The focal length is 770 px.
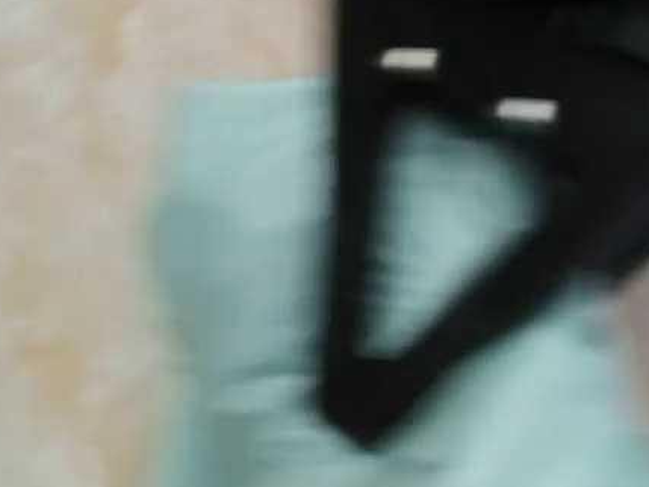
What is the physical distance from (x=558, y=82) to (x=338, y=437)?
0.067m

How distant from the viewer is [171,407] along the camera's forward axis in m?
0.155

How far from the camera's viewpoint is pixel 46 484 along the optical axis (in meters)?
0.135

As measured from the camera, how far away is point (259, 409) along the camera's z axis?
131mm

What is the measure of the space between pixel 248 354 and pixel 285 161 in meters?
0.035

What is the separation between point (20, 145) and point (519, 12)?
108mm

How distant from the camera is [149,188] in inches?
6.88

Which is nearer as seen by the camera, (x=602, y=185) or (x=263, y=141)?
(x=602, y=185)

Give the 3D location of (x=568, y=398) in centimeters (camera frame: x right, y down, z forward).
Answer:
(3.8, 2.4, 11.6)

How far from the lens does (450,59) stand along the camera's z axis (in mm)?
118

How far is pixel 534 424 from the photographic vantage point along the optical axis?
11.4 cm

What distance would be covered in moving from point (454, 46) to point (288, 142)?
37 millimetres

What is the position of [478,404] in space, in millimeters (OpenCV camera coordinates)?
(24, 25, 116)

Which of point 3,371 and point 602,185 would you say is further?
point 3,371

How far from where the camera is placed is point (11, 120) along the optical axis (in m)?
0.163

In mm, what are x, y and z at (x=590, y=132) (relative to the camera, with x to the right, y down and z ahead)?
(38, -16, 108)

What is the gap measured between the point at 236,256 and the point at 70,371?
4.2 cm

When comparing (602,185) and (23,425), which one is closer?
(602,185)

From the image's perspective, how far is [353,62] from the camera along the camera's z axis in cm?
12.5

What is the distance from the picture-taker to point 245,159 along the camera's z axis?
14.1cm
